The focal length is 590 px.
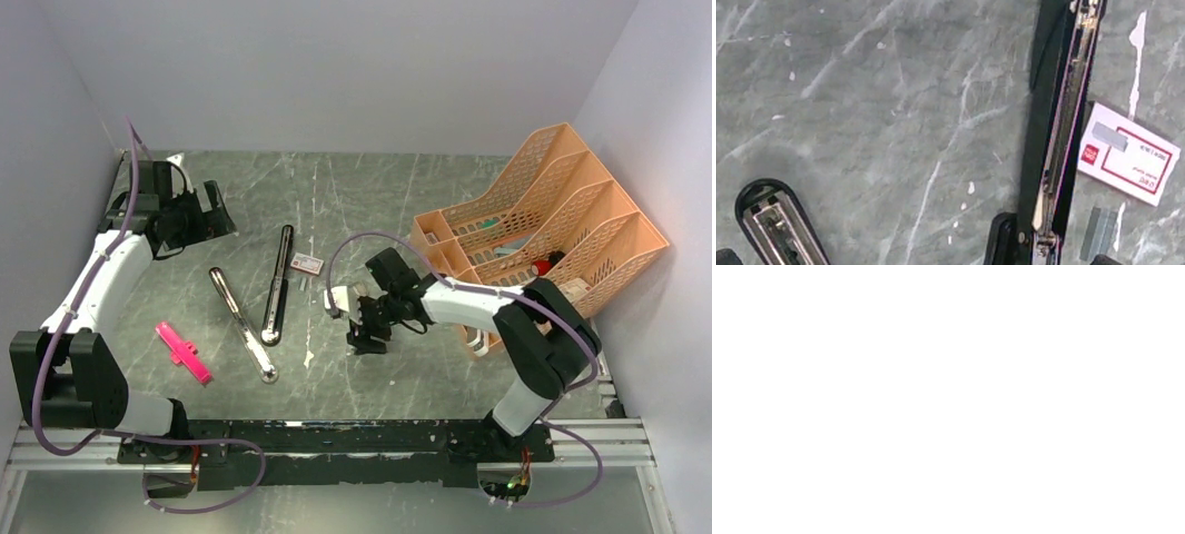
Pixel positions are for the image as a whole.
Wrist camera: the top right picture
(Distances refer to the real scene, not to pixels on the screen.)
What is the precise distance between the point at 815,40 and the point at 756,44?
28 mm

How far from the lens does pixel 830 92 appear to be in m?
0.292

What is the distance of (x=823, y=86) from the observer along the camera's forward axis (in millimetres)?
290

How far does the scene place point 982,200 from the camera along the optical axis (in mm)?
324

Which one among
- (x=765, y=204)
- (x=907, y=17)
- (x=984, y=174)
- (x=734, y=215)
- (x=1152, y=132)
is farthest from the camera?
(x=1152, y=132)

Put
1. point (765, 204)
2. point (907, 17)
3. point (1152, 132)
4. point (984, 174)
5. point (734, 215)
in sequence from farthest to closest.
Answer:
point (1152, 132) → point (984, 174) → point (907, 17) → point (734, 215) → point (765, 204)

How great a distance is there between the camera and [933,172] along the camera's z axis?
0.313m

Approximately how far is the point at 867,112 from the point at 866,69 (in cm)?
2.1

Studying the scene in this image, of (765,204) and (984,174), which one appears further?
(984,174)

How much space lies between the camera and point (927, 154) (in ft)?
1.021

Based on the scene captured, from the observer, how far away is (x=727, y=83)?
27.5cm

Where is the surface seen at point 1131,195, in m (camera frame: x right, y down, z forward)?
(0.106, 0.037, 0.346)

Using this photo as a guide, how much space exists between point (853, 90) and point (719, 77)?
63 millimetres

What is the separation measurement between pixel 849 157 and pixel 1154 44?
0.638ft

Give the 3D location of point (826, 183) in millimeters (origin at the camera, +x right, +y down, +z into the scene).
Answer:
(-62, 26, 293)

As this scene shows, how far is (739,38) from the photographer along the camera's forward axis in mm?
276

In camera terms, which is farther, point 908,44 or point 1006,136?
point 1006,136

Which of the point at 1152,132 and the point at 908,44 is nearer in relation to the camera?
the point at 908,44

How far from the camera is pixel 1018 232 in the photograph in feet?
1.030

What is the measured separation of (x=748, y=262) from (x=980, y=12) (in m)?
0.175

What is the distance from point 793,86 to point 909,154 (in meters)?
0.068

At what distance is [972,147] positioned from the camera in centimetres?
32.1

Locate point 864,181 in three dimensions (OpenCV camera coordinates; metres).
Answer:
(-0.044, 0.025, 0.300)
